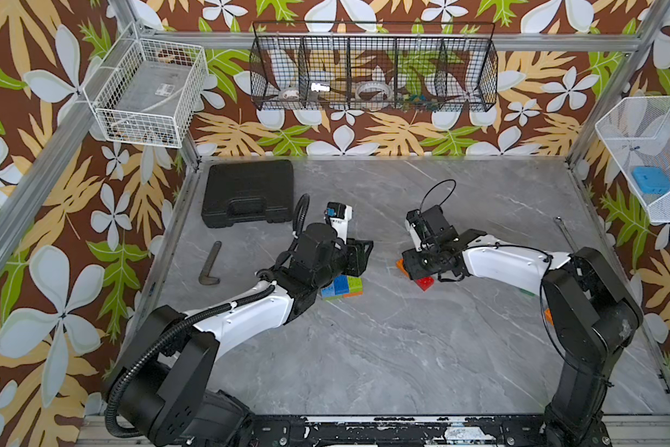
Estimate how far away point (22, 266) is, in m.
0.631
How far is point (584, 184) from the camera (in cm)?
123.1
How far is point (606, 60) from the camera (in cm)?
101.1
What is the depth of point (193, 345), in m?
0.447
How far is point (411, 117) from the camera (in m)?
1.163
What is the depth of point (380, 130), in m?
1.185
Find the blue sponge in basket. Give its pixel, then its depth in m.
(651, 180), 0.824 m
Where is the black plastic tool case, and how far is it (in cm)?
(231, 193), 105.5 cm
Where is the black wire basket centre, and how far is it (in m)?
(426, 66), 0.986 m
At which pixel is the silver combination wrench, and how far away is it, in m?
(558, 219), 1.091 m
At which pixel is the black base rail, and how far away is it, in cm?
(483, 439), 76.9 cm
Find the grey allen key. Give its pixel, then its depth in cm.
(205, 277), 97.3 cm
